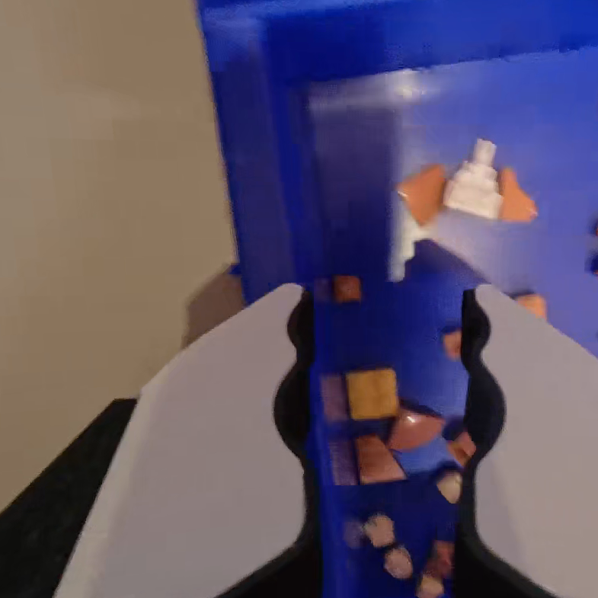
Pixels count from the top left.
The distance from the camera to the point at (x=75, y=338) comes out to 22.1 cm.
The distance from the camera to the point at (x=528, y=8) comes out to 15.5 cm.
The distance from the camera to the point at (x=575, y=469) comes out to 7.6 cm.
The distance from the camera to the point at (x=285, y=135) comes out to 16.4 cm.
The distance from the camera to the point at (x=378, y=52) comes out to 17.6 cm.
